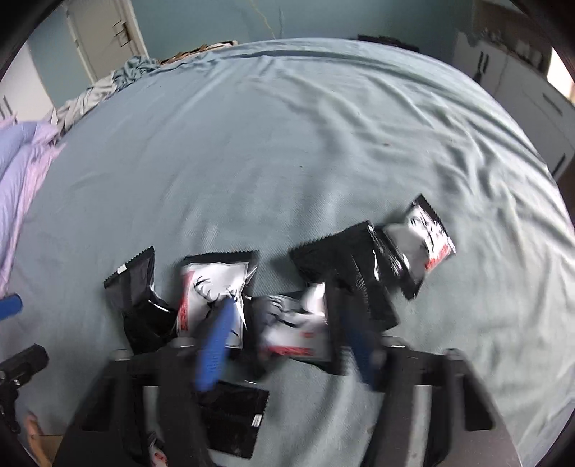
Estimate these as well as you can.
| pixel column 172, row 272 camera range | 6 inches |
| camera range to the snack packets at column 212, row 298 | 5 inches |
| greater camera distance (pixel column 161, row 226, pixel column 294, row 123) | pixel column 294, row 123 |
